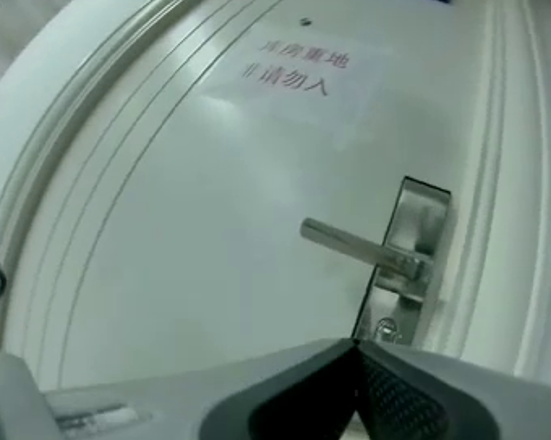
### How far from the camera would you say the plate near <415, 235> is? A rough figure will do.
10 in

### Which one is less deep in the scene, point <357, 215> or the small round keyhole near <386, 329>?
the small round keyhole near <386, 329>

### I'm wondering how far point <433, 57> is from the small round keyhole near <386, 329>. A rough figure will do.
19 in

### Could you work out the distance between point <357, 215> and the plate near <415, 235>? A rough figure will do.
3 in

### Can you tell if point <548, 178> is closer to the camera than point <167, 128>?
yes

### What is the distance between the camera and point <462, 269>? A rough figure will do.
9 in

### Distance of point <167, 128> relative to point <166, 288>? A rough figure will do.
11 in

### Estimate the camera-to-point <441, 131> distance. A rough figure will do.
12 in

